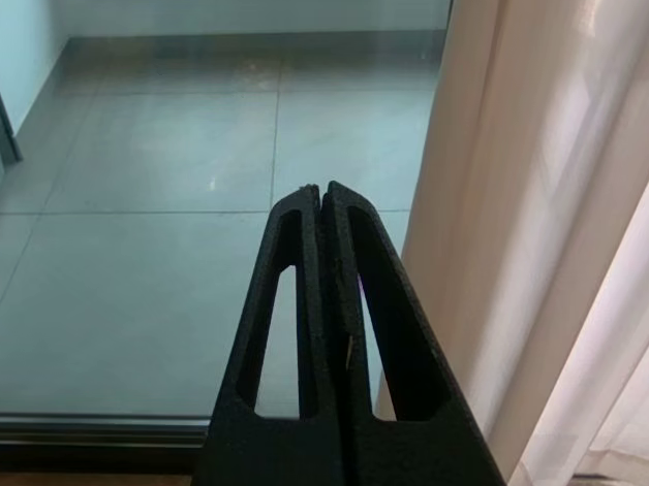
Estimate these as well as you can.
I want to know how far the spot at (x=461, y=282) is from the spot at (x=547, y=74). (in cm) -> 22.0 cm
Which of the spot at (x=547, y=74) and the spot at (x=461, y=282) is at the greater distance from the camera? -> the spot at (x=461, y=282)
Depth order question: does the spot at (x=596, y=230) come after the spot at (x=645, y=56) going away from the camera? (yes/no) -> yes
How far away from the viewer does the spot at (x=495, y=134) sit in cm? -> 54.1 cm
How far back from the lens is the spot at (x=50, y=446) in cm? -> 96.3 cm
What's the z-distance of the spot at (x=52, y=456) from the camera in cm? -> 97.2 cm
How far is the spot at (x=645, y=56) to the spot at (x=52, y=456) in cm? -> 92.5 cm
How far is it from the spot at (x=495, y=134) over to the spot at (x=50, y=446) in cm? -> 79.8 cm
